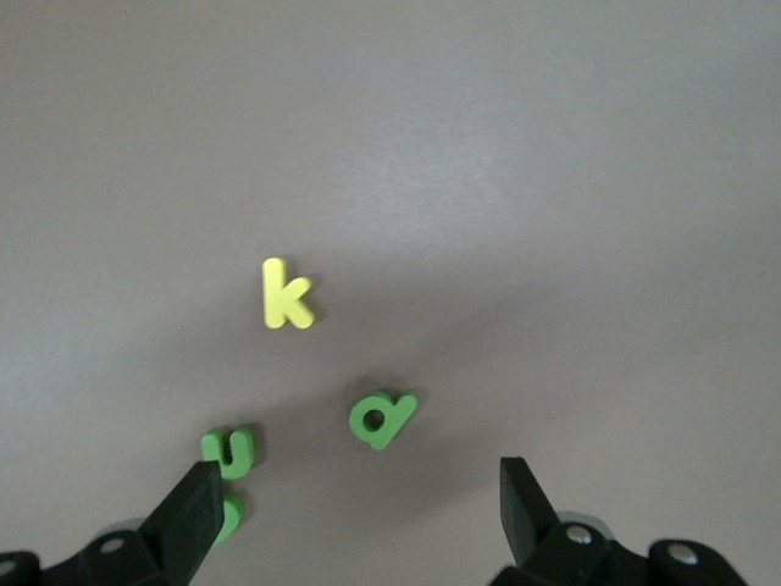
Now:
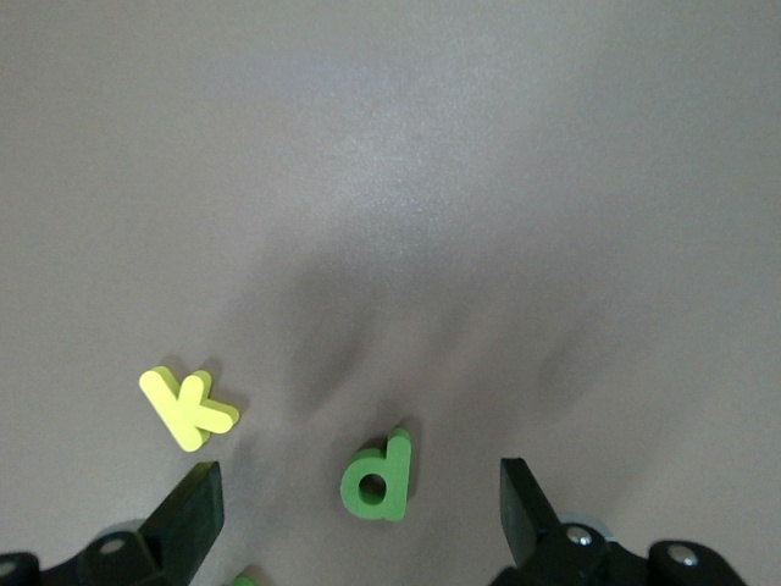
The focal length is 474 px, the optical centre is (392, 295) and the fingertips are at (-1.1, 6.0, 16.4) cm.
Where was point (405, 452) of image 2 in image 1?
[409, 408]
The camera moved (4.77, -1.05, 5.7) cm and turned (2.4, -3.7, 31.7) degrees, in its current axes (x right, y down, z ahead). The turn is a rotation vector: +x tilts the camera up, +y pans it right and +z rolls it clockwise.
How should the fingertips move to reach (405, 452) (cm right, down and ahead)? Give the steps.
In image 1: (409, 408)
Lens distortion: small
Without the rotation = (409, 408) rotated by (-2.4, 3.7, -31.7) degrees = (502, 395)
Disparity in x = 502 − 405 = 97 px
Pixels from centre = 502 − 392 = 110 px
Depth = (focal length × move right − pixels from centre × move ahead) / disparity = (474 × 4.77 − 110 × 5.7) / 97 = (2260.98 − 627) / 97 = 1633.98 / 97 = 16.8 cm
Right of the camera = (x − centre x) × depth / focal length = (405 − 392) × 16.8 / 474 = 0.5 cm
Down from the camera = (y − centre y) × depth / focal length = (452 − 295) × 16.8 / 474 = 5.6 cm
Offset = (right, down, depth) − fingertips = (0.5, 5.6, 16.8) − (-1.1, 6.0, 16.4) = (1.6, -0.4, 0.4) cm
If I closed now, would that point be between the fingertips? yes
